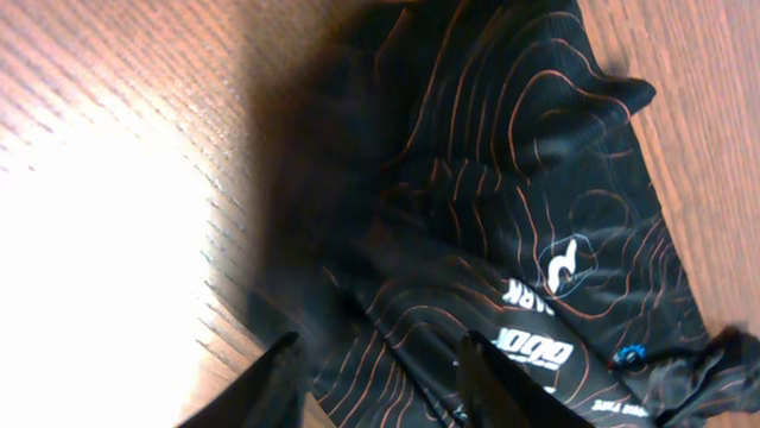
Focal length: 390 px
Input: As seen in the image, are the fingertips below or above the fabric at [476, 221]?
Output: Below.
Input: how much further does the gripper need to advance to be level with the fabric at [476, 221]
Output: 3.4 in.
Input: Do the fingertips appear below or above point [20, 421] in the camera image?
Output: Above.
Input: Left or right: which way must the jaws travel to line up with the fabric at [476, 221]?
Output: Right.
